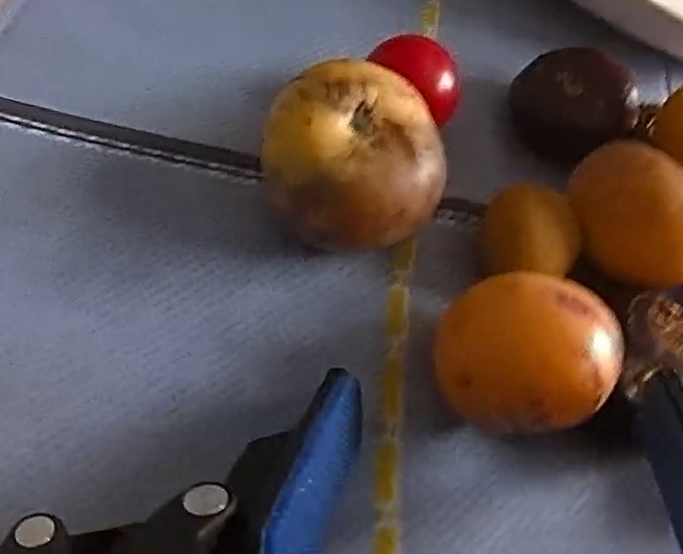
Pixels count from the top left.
Q: i need the depth for pixel x=664, y=522
No need to be exact. Tell me briefly.
A: Pixel x=664, y=522 sits about 126mm away.
Q: What's the camera-distance offset of pixel x=234, y=85 beyond pixel x=189, y=375? No need to be exact. Tell me briefly.
A: Depth difference is 46mm.
Q: Could you work out the distance between pixel x=302, y=15 and pixel x=664, y=522? No need to be exact. Tell me briefly.
A: My estimate is 192mm.
Q: What's the distance from my viewpoint to pixel x=573, y=304? No need to be exact. Tell me briefly.
A: That's 118mm.
Q: distance from camera to pixel x=302, y=15? No need to be exact. Tell me briefly.
A: Pixel x=302, y=15 sits about 199mm away.
Q: For my depth test, please say which of pixel x=250, y=215 and pixel x=85, y=397 is the farther object. Tell me briefly.
A: That's pixel x=250, y=215.
Q: Calculate the distance from pixel x=234, y=85 to pixel x=189, y=375. No need to be exact. Tell me briefly.
A: roughly 90mm
Q: How far is pixel x=573, y=304 located from pixel x=85, y=397? No need to be exact. Tell me briefly.
A: Straight line: 106mm.
